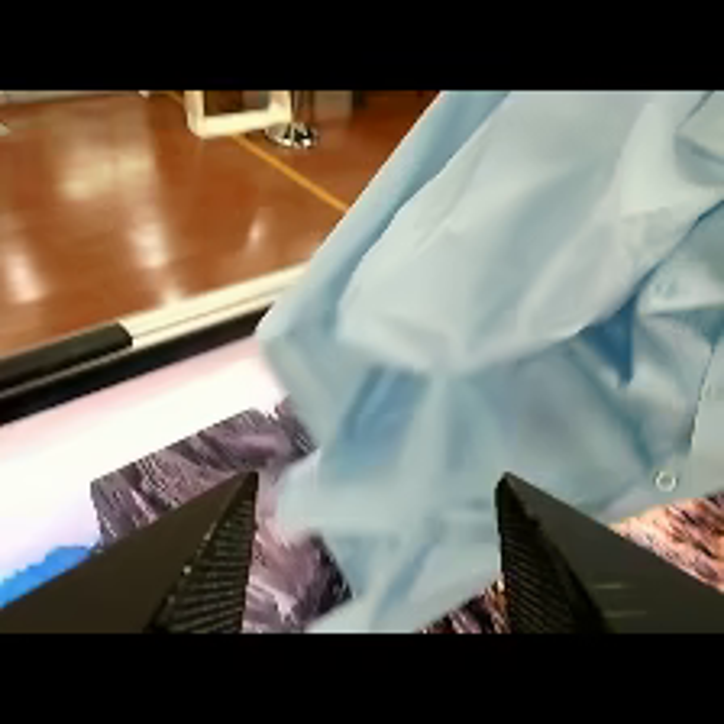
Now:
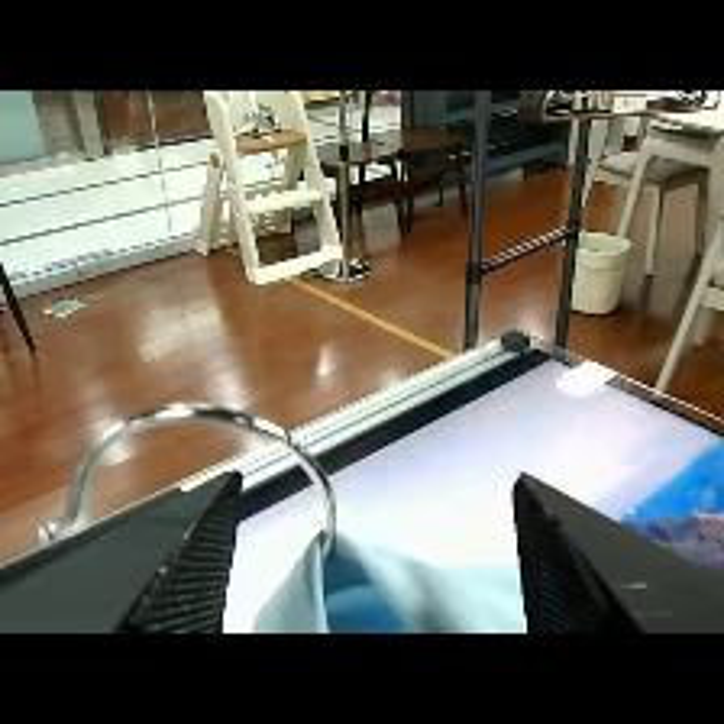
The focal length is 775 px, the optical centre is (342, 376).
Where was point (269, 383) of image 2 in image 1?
[201, 239]
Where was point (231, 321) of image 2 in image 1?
[165, 171]
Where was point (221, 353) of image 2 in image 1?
[150, 203]
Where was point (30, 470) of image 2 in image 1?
out of view
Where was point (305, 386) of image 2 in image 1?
[234, 247]
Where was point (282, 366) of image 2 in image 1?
[215, 225]
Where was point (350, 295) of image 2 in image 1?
[294, 162]
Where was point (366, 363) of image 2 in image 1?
[300, 233]
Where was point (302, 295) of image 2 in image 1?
[243, 154]
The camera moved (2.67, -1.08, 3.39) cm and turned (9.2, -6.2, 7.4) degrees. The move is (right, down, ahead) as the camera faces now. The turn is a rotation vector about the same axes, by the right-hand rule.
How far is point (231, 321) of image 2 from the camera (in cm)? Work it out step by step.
In image 1: (165, 171)
Lens distortion: small
Without the rotation = (165, 171) rotated by (-9.2, 6.2, -7.4) degrees = (239, 320)
Disparity in x = 239 - 231 = 8 px, too small to triangulate
Depth ≈ 273.0 cm
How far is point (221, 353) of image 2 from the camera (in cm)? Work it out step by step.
In image 1: (150, 203)
Lens distortion: small
Without the rotation = (150, 203) rotated by (-9.2, 6.2, -7.4) degrees = (228, 352)
Disparity in x = 228 - 221 = 7 px, too small to triangulate
Depth ≈ 252.0 cm
